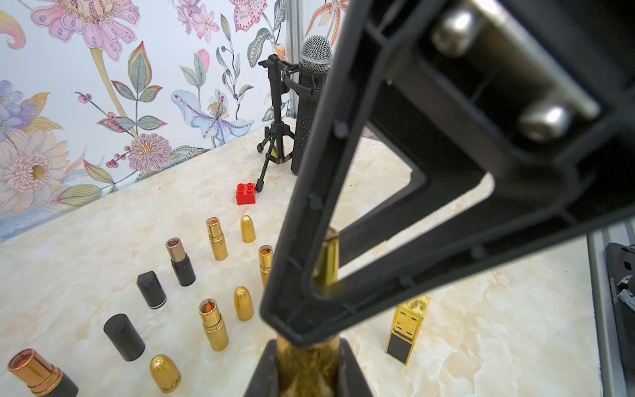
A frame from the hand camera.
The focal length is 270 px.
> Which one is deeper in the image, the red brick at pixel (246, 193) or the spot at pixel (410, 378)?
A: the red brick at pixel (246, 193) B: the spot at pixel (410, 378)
A
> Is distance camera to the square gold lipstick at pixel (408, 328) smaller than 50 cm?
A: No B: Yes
B
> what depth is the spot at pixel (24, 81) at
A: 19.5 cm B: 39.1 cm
B
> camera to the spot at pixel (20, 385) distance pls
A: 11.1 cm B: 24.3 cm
B
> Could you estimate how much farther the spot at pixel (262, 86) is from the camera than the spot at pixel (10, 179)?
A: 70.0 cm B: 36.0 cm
B
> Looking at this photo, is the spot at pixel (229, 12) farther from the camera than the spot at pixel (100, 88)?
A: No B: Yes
B
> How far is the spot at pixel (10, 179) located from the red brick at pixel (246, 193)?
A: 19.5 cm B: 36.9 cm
B
